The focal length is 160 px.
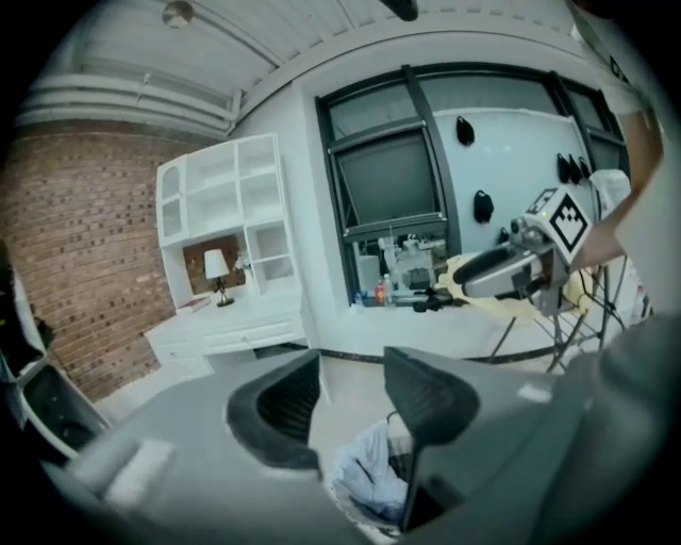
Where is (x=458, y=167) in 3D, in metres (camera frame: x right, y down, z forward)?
(0.833, -0.787, 0.972)

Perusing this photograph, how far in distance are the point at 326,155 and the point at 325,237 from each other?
76.0 centimetres

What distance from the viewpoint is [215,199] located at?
97.7cm

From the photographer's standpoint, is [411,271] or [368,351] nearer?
[368,351]

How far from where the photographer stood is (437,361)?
0.201ft

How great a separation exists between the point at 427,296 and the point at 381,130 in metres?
1.434

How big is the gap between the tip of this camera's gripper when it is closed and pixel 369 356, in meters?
1.293

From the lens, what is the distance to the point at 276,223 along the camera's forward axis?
102.4cm

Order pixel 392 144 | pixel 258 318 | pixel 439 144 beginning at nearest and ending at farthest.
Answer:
pixel 258 318 → pixel 439 144 → pixel 392 144

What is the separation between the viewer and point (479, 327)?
0.873 metres

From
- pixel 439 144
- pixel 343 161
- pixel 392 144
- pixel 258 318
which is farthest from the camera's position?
pixel 343 161

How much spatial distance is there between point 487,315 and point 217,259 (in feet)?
6.238

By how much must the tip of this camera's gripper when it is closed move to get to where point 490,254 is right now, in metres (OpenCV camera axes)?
(0.207, -0.076, 0.089)

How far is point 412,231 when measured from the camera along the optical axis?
115.4cm

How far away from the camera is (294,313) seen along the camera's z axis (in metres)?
0.712

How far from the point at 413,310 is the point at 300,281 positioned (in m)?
0.909

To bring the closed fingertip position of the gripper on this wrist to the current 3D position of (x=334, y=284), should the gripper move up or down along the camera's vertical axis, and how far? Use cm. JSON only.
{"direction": "down", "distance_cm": 6.5}

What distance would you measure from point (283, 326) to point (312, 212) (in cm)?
81.0

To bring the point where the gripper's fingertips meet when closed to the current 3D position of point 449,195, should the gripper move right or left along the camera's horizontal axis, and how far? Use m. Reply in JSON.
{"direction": "right", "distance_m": 0.698}

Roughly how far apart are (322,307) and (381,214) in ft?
3.347

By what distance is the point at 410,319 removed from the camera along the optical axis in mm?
1147

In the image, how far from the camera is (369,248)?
60.79 inches

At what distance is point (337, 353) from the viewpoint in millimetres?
1328

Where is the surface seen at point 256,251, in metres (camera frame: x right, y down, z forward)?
(-0.671, -0.130, 1.064)

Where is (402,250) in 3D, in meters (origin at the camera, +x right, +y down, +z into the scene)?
(0.486, -0.174, 1.421)

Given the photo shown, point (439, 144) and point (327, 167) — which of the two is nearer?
point (439, 144)

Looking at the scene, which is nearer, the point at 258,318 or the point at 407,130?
the point at 258,318
